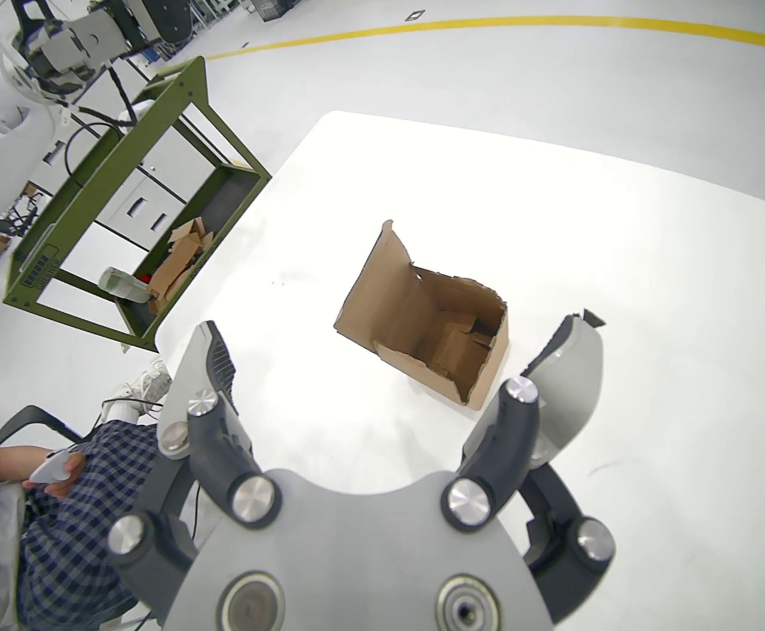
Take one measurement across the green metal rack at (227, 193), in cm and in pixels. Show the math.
Real size ≈ 63.4 cm
Edges: (68, 325), (212, 109)
Size in the image = √((212 − 68)² + (325 − 109)²) = 260 px
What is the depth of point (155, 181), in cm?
148.4
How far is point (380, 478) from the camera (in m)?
0.29
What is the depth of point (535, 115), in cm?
109.7
